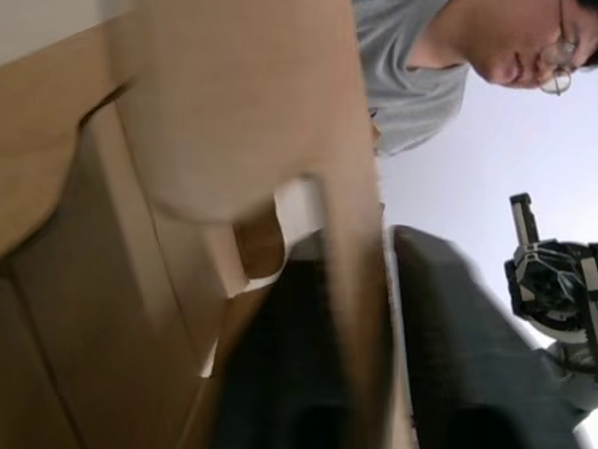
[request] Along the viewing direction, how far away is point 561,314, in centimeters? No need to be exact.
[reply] Somewhere near 30 centimetres.
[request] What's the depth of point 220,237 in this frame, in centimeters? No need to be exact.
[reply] Close to 21 centimetres.
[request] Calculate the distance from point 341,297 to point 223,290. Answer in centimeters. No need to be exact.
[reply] Estimated: 14 centimetres.
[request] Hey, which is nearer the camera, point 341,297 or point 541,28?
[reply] Point 341,297 is closer to the camera.
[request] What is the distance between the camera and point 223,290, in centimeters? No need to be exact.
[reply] 20 centimetres from the camera.
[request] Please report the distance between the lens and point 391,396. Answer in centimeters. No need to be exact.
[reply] The camera is 8 centimetres from point 391,396.
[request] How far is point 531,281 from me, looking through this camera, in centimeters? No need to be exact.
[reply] 29 centimetres or so.
